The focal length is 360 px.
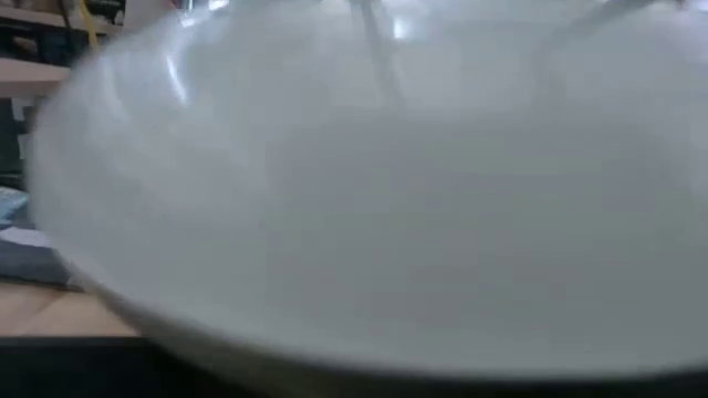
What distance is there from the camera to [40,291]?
28.0cm

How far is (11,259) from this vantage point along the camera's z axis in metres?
0.302

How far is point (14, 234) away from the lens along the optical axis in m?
0.335

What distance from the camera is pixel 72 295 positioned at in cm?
28.2

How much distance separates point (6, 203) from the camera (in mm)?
383

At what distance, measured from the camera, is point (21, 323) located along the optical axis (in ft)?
0.815
